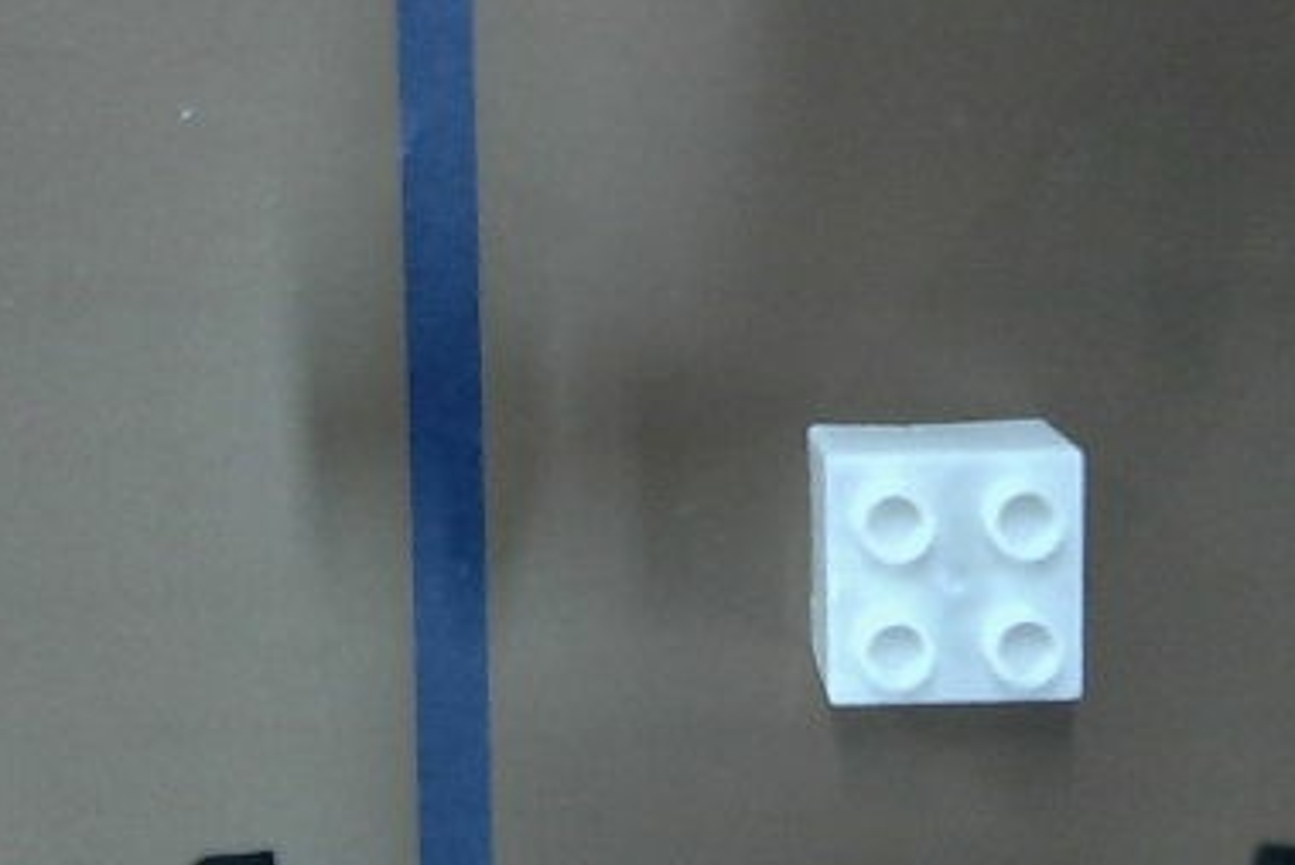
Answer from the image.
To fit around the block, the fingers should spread 0.032 m.
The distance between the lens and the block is 0.192 m.
